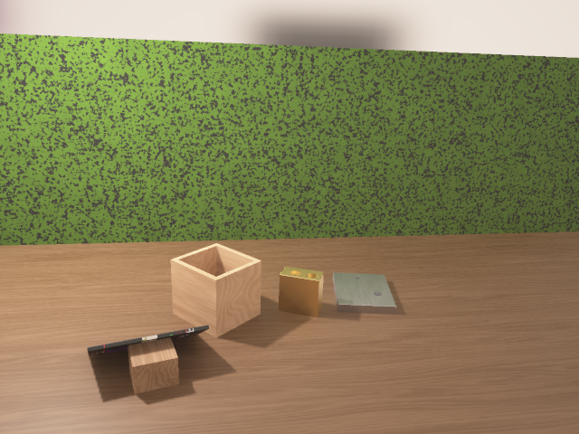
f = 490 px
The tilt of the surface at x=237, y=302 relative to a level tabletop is 90°.
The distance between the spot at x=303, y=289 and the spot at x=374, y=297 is 13 centimetres.
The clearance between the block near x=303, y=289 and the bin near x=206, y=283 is 3 centimetres.
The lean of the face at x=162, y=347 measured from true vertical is 90°.
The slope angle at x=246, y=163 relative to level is 90°.
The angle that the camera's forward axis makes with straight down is 71°.
